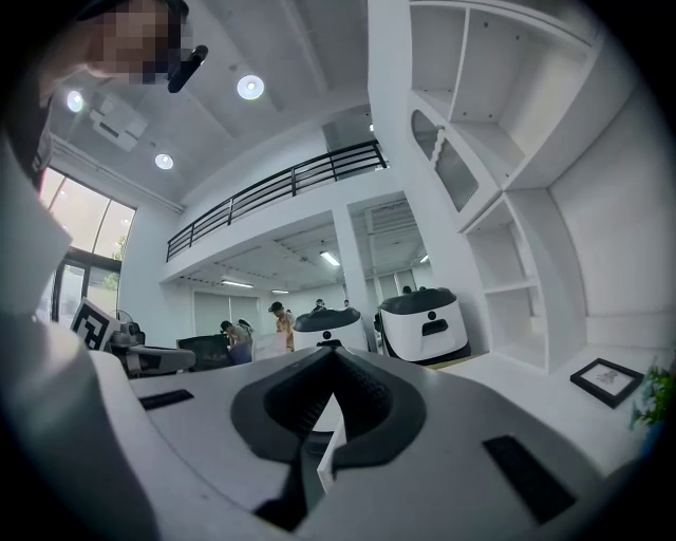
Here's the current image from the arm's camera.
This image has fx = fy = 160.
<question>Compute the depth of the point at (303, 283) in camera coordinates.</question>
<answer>approximately 6.25m</answer>
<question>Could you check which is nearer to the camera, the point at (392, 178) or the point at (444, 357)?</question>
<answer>the point at (444, 357)</answer>
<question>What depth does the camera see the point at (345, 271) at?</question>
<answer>approximately 1.86m</answer>
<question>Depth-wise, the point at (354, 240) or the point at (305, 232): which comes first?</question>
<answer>the point at (354, 240)</answer>
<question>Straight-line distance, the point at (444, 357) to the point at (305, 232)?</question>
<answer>approximately 2.91m</answer>
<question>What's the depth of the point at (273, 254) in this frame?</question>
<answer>approximately 3.66m</answer>
